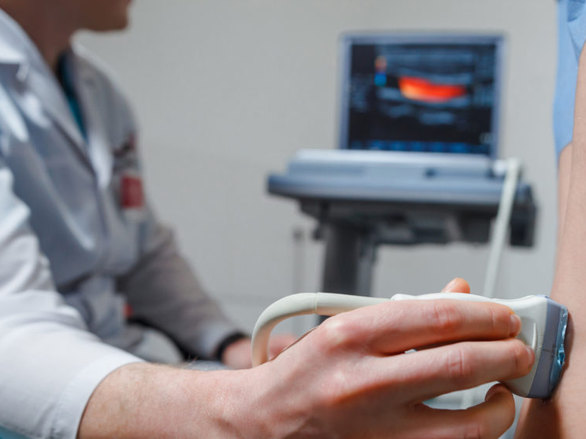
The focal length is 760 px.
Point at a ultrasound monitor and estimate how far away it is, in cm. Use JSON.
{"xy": [421, 93], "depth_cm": 165.7}
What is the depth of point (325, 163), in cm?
147.0
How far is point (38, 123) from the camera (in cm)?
121.4
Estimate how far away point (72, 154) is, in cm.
127.9
